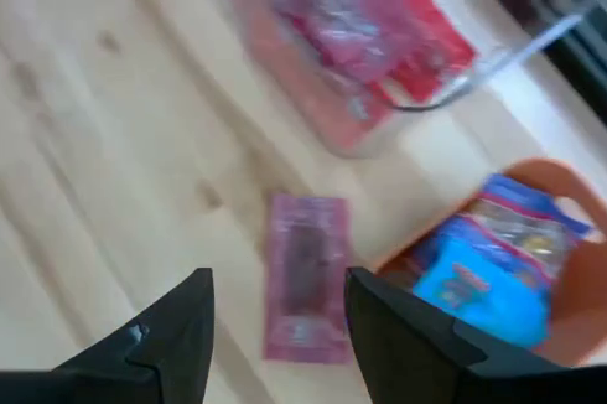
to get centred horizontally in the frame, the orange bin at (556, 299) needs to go left.
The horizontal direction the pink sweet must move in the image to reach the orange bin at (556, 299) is right.
